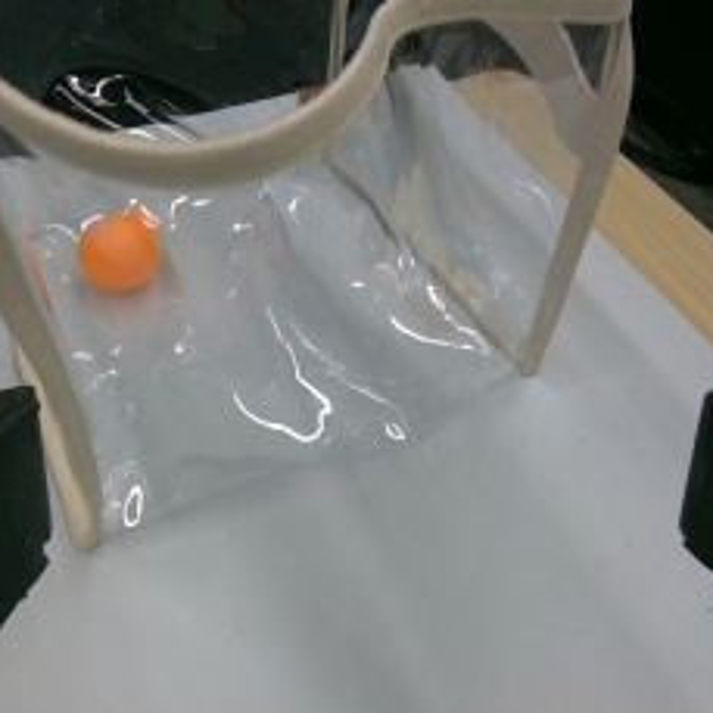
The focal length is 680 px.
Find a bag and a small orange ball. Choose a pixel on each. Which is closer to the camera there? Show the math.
Bag: pixel (213, 210), depth ≈ 40.8 cm
Small orange ball: pixel (116, 241), depth ≈ 35.6 cm
Compare the depths: 35.6 < 40.8
Closer: small orange ball
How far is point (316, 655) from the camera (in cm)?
27.0
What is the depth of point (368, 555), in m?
0.295
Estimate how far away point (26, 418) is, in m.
0.079
